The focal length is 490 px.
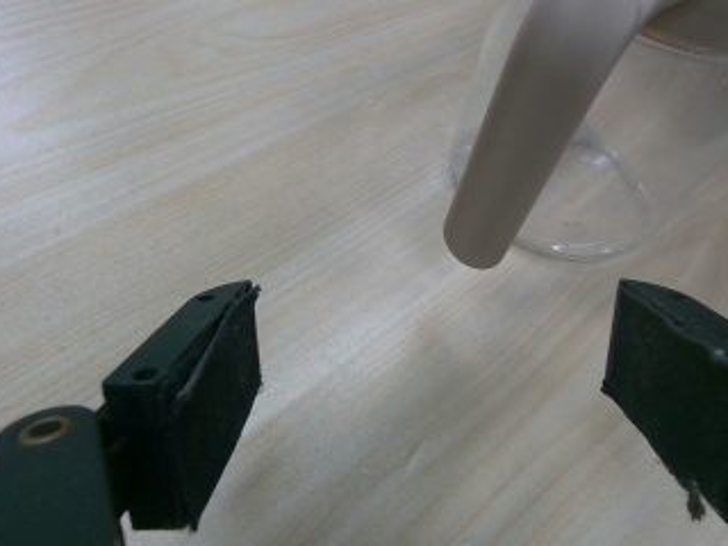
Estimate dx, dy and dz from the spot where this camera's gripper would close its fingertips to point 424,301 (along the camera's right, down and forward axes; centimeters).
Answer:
(0.0, 0.2, 3.4)

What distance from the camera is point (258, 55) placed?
20.2 cm

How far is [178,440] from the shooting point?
6.4 cm

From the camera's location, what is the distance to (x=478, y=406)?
0.13 m

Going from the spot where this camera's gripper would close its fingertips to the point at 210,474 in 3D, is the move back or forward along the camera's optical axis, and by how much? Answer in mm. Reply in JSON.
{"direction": "back", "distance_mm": 36}

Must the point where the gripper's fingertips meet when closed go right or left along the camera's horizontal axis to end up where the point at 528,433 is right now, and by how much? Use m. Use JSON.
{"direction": "right", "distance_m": 0.025}

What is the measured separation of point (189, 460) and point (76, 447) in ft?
0.05

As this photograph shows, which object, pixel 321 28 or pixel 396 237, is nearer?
pixel 396 237

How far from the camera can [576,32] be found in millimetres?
81

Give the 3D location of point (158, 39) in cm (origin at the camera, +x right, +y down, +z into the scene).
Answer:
(-8.2, -9.3, 20.1)

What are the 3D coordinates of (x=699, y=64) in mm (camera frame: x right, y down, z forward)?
(71, -44, 99)

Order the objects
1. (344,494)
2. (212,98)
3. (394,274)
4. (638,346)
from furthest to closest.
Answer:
1. (212,98)
2. (394,274)
3. (344,494)
4. (638,346)

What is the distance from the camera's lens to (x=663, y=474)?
12.2 centimetres

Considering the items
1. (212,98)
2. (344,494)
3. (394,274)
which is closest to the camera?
(344,494)

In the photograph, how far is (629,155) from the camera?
122 millimetres

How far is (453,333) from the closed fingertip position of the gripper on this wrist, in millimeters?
32

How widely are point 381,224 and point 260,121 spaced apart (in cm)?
6.1

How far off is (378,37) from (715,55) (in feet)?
0.50

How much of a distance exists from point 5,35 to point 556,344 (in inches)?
8.91

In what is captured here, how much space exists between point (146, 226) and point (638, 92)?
136 millimetres

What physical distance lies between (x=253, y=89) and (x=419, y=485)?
151 mm

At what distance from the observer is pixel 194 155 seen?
16.8cm

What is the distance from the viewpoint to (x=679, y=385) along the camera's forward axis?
72 mm

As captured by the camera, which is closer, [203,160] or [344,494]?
[344,494]

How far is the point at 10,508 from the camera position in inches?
2.00

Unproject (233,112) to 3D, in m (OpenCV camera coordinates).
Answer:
(-0.047, -0.058, 0.182)

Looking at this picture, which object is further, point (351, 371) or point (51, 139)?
point (51, 139)
